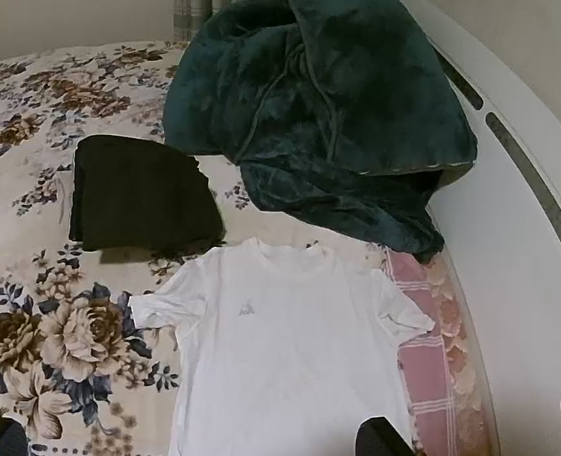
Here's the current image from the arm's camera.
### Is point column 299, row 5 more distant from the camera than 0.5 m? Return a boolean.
true

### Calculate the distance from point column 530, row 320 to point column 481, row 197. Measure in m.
0.325 m

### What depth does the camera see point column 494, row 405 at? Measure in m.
0.750 m

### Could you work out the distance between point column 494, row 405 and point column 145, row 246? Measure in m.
0.834 m

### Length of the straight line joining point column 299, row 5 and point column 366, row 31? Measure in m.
0.248 m

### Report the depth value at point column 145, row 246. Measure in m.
0.765 m

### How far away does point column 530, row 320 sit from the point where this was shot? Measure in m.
0.719 m

